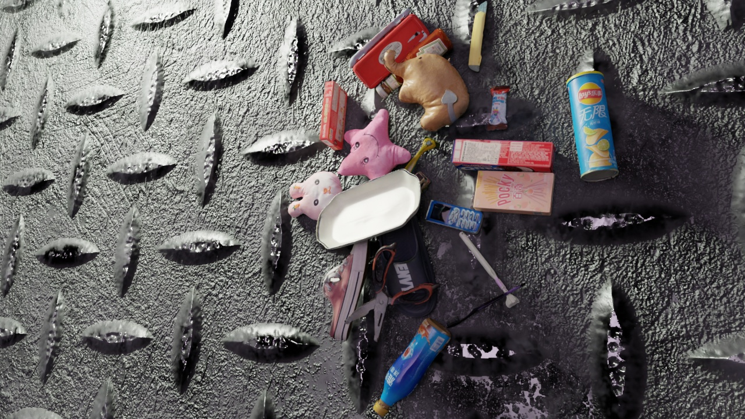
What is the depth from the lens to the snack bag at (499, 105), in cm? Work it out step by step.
Edge pixels: (499, 86), (497, 130)
Real size parallel to the image plane ≈ 9.6 cm
Size in pixels = √((499 − 497)² + (130 − 86)²) = 44 px
Focal length ≈ 530 px
Distance = focal length × real size / size in pixels = 530 × 9.6 / 44 = 115.6 cm
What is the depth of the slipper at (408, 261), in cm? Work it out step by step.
Edge pixels: (394, 230), (421, 317)
Real size parallel to the image plane ≈ 19.5 cm
Size in pixels = √((421 − 394)² + (317 − 230)²) = 91 px
Distance = focal length × real size / size in pixels = 530 × 19.5 / 91 = 113.6 cm
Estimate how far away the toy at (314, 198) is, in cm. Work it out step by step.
Edge pixels: (289, 190), (342, 190)
Real size parallel to the image plane ≈ 12.9 cm
Size in pixels = 342 − 289 = 53 px
Distance = focal length × real size / size in pixels = 530 × 12.9 / 53 = 129.0 cm
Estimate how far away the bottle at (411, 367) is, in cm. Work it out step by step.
Edge pixels: (440, 324), (376, 412)
Real size parallel to the image plane ≈ 22.4 cm
Size in pixels = √((440 − 376)² + (412 − 324)²) = 109 px
Distance = focal length × real size / size in pixels = 530 × 22.4 / 109 = 108.9 cm
